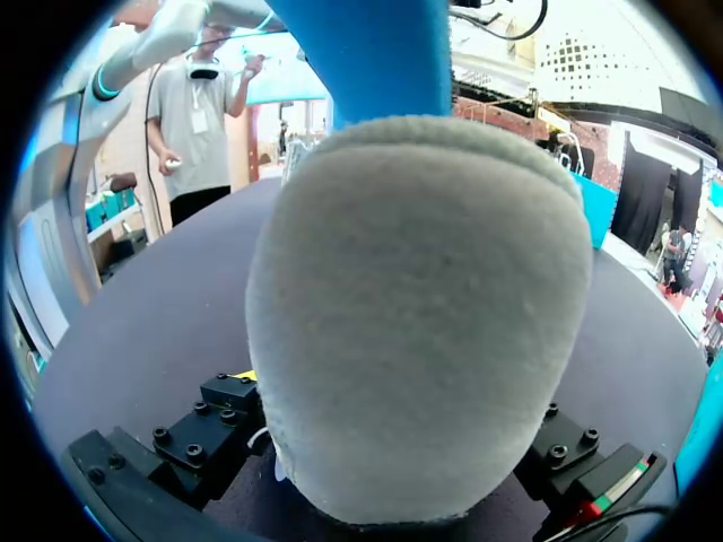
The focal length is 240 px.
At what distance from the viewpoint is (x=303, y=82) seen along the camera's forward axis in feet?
3.367

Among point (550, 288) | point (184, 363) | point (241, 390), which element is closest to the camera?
point (550, 288)

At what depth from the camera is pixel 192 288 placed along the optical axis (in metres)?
0.192

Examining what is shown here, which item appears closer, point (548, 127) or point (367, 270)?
point (367, 270)

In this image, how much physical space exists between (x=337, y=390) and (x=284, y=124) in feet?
16.046

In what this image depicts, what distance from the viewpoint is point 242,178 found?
11.729 ft

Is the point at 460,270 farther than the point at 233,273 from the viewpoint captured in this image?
No

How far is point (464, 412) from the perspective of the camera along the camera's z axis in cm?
3.6

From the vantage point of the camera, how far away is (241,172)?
3.535 m

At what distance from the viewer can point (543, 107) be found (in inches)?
137.77

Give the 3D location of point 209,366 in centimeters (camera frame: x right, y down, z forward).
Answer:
(-11.2, 5.9, 12.1)

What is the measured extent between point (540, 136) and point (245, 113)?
676.9 centimetres

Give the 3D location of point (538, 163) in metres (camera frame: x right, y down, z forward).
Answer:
(0.033, -0.024, 0.036)

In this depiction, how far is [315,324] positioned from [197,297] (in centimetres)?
21.6

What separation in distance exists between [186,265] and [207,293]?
91 mm

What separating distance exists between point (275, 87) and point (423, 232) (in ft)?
5.310

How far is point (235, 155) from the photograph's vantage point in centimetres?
330.1

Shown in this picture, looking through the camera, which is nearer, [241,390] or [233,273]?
[241,390]

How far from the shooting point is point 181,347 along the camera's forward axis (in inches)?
5.09

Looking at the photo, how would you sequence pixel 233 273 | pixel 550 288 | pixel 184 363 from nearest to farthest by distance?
pixel 550 288
pixel 184 363
pixel 233 273

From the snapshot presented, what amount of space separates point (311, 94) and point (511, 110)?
6038mm

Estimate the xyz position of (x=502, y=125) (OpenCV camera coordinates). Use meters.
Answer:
(3.315, -4.040, 4.734)

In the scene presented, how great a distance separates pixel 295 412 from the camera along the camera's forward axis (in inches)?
1.66
